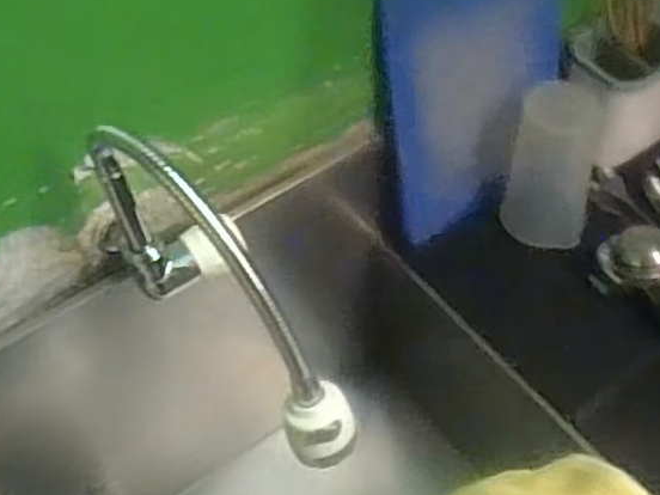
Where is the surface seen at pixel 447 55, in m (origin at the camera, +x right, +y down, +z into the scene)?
(0.114, -0.185, 0.792)

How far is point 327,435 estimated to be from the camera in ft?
1.893

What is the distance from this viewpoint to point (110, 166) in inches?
22.37

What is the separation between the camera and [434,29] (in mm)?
766

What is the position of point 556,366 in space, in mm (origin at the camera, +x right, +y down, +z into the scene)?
(233, 122, 832)

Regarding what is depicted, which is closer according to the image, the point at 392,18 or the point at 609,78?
the point at 392,18

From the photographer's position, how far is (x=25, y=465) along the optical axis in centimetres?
109.3

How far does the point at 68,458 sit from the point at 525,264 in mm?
655

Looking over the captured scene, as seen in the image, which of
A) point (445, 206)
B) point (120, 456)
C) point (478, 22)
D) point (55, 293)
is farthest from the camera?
point (120, 456)

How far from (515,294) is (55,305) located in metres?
0.446

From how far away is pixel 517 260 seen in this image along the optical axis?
34.09 inches

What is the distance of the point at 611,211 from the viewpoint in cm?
90.0

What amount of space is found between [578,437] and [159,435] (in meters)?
0.621

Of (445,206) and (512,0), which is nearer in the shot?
(512,0)

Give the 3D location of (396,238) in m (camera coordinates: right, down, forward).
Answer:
(0.073, -0.010, 0.892)

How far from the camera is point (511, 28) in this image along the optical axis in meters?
0.815

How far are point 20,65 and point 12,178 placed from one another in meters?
0.085

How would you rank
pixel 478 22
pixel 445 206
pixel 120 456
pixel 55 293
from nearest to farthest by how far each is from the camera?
pixel 55 293
pixel 478 22
pixel 445 206
pixel 120 456

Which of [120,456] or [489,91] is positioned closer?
[489,91]

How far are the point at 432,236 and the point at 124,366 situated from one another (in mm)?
506

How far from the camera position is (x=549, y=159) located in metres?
0.825

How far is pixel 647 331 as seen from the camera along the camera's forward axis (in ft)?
2.660

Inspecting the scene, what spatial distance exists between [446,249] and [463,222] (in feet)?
0.124
